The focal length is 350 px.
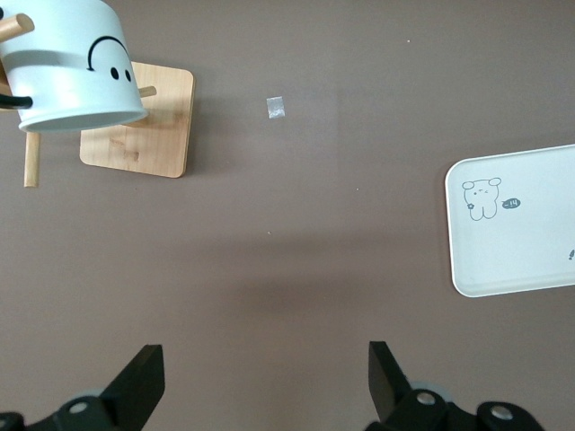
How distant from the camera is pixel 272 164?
1.770 ft

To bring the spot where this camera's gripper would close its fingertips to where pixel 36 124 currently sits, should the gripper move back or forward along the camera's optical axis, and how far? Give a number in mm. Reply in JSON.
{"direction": "forward", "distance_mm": 92}

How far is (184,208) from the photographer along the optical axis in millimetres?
552

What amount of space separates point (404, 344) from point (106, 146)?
22.50 inches

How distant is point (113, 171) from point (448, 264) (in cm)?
55.3

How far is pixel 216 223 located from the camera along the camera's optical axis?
554 millimetres

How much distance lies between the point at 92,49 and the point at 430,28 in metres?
0.461

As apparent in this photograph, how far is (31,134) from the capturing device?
0.990ft

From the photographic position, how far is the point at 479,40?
0.508m

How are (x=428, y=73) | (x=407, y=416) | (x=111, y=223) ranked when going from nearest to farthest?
(x=407, y=416)
(x=428, y=73)
(x=111, y=223)

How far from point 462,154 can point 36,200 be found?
0.677 metres

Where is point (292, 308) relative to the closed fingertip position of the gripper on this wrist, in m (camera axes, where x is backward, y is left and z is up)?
(-0.406, -0.014, -0.084)

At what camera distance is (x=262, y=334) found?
57.8 cm

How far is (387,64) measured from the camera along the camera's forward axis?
0.515 m

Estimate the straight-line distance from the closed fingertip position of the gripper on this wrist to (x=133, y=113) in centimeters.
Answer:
23.5

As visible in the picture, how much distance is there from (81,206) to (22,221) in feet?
0.334

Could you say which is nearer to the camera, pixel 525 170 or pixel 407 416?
pixel 407 416

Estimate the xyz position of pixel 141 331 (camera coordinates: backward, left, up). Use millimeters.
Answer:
(-582, 250, -189)

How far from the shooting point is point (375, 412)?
1.942 ft

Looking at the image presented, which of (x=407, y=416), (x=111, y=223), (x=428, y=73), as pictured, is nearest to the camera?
(x=407, y=416)

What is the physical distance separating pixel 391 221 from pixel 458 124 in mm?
178

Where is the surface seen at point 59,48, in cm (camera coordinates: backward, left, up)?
(-24.6, 16.4, 12.1)

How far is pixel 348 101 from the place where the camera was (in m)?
0.524

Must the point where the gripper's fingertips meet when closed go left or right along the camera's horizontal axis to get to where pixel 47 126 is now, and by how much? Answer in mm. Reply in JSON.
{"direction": "left", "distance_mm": 179}

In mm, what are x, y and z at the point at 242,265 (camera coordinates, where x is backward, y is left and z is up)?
(-562, 78, -74)

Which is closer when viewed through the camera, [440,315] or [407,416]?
[407,416]
